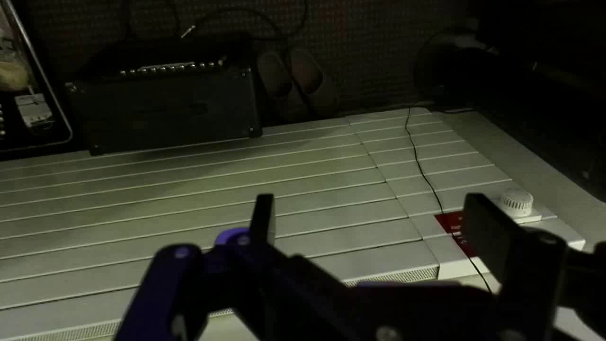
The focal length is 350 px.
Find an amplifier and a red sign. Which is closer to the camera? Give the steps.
Amplifier: at (163, 94), depth: about 91.1 cm
Red sign: at (449, 219), depth: about 77.4 cm
Comparison: 77.4 < 91.1
Closer: red sign
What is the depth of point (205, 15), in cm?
115.4
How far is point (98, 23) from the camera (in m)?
1.119
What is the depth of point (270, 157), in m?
1.077
